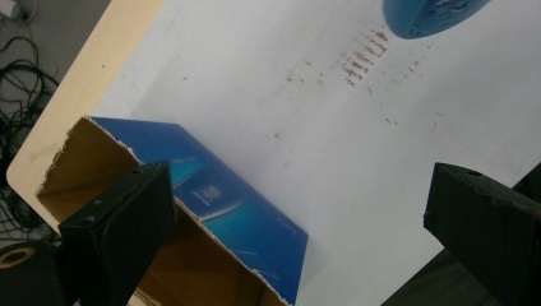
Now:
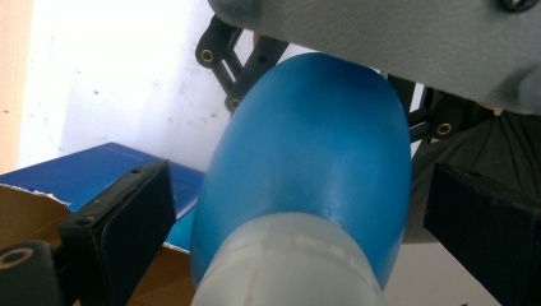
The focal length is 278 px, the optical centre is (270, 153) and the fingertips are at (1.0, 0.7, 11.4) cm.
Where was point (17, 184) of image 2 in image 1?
[108, 129]
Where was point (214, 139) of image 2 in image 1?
[267, 156]
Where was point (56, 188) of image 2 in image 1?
[134, 145]
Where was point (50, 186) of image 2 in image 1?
[131, 142]
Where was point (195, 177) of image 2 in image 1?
[240, 184]
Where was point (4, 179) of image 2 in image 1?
[100, 121]
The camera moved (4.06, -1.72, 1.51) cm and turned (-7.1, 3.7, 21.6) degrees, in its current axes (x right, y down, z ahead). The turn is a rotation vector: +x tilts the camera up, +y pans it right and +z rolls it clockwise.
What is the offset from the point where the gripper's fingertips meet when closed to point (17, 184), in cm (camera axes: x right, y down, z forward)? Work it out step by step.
Same point in image 1: (108, 129)
Lens distortion: small
Corrected for the turn = (108, 129) rotated by (7.1, -3.7, -21.6) degrees = (79, 161)
Disparity in x = 79 - 17 = 62 px
Pixels from centre = 79 - 270 = -191 px
Depth = (focal length * move right - pixels from centre * move ahead) / disparity = (278 * 4.06 - (-191) * 1.51) / 62 = (1128.68 - (-288.41)) / 62 = 1417.09 / 62 = 22.9 cm
Right of the camera ~ -21.1 cm
Down from the camera ~ 2.6 cm
Offset = (right, down, depth) - fingertips = (-21.1, 2.6, 22.9) - (1.0, 0.7, 11.4) = (-22.1, 1.9, 11.5) cm
Between the fingers? no
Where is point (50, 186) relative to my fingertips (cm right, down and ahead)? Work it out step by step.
Same point in image 1: (131, 142)
Lens distortion: small
Corrected for the turn = (131, 142) rotated by (7.1, -3.7, -21.6) degrees = (108, 165)
Disparity in x = 108 - 50 = 58 px
Pixels from centre = 108 - 270 = -162 px
Depth = (focal length * move right - pixels from centre * move ahead) / disparity = (278 * 4.06 - (-162) * 1.51) / 58 = (1128.68 - (-244.62)) / 58 = 1373.3 / 58 = 23.7 cm
Right of the camera ~ -19.0 cm
Down from the camera ~ 2.9 cm
Offset = (right, down, depth) - fingertips = (-19.0, 2.9, 23.7) - (1.0, 0.7, 11.4) = (-20.0, 2.2, 12.3) cm
Between the fingers? no
